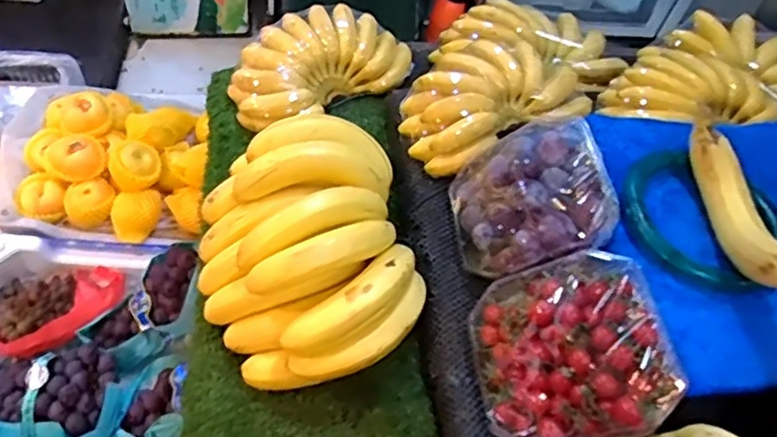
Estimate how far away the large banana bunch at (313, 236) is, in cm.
64.1
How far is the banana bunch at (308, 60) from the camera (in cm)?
84.7
